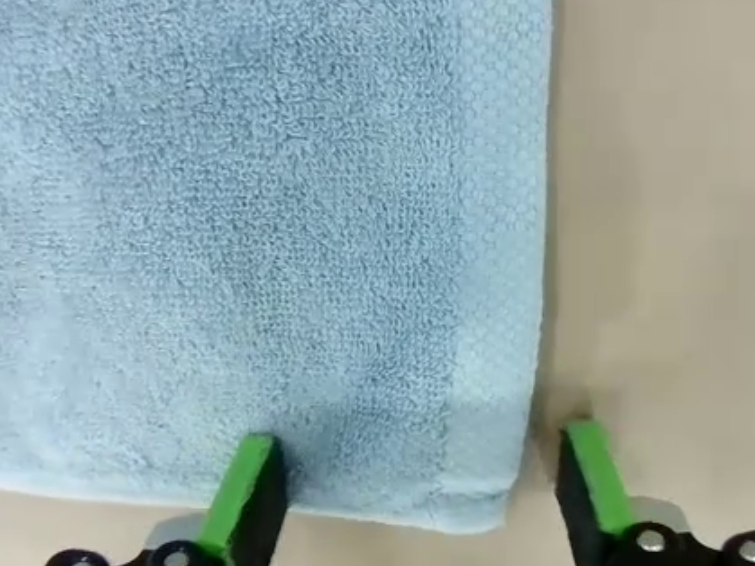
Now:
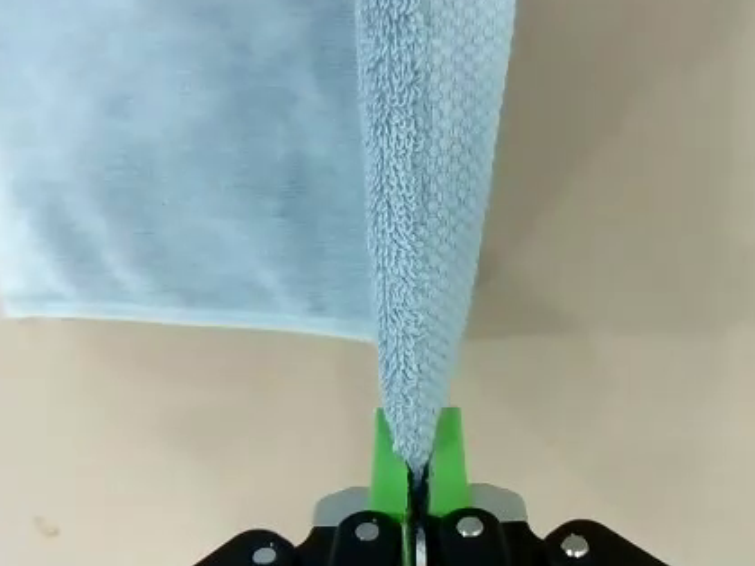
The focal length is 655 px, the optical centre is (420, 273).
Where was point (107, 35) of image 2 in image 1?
out of view
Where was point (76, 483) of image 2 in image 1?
out of view
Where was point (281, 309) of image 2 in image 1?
out of view
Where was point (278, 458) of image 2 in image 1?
out of view
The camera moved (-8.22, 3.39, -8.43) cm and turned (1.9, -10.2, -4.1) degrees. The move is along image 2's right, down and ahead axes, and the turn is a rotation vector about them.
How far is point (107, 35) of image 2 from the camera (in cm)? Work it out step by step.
In image 1: out of view, so can't triangulate
Depth by eye ≈ 23.2 cm
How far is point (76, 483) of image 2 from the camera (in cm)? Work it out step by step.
In image 1: out of view, so can't triangulate
Depth by eye ≈ 32.1 cm
